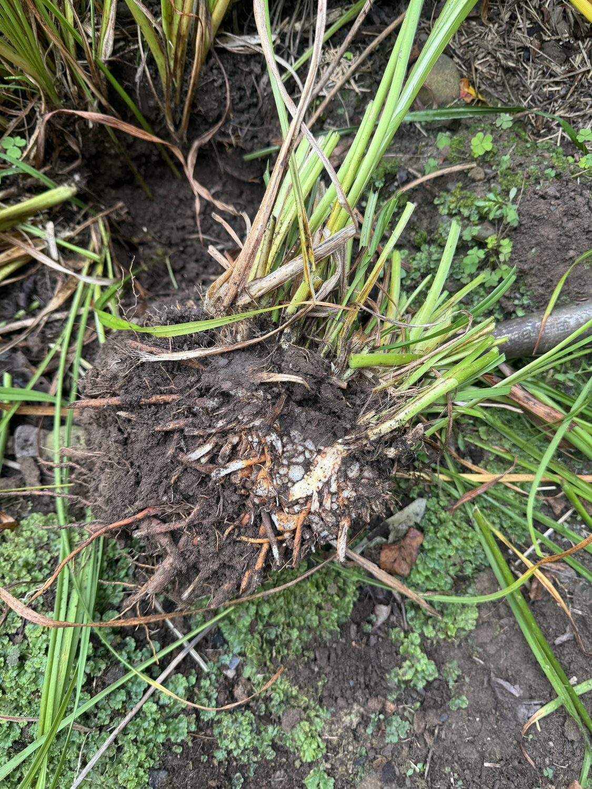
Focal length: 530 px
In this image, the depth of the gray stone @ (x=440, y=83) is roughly 41.7 centimeters.
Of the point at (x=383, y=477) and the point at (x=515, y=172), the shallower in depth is the point at (x=383, y=477).
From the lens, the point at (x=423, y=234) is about 42.1 centimeters away.
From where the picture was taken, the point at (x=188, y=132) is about 43.0 centimeters away.
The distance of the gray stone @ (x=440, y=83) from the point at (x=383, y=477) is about 31.2 centimeters.
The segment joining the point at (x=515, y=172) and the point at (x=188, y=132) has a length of 26.1 centimeters.
